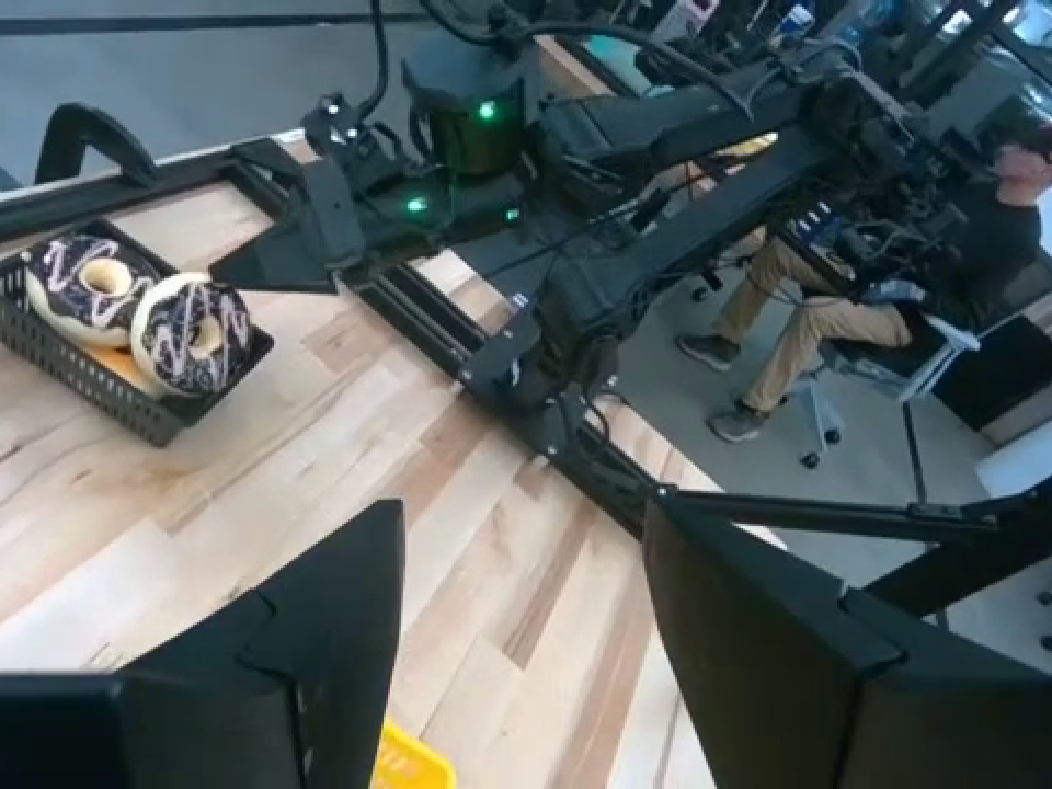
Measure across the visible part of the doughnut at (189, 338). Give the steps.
Actual span: about 7.6 cm
Edges: (148, 295), (235, 372)
Span in pixels = sqrt((235 - 148)^2 + (372 - 295)^2) = 116 px
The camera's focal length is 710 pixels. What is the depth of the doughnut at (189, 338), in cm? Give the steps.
Distance = focal length * actual span / span in pixels = 710 * 7.6 / 116 = 46.5 cm
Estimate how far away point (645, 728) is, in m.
0.551
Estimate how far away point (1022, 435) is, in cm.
403.5
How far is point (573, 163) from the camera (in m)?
0.434
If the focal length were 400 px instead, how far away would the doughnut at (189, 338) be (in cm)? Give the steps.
Distance = focal length * actual span / span in pixels = 400 * 7.6 / 116 = 26.2 cm
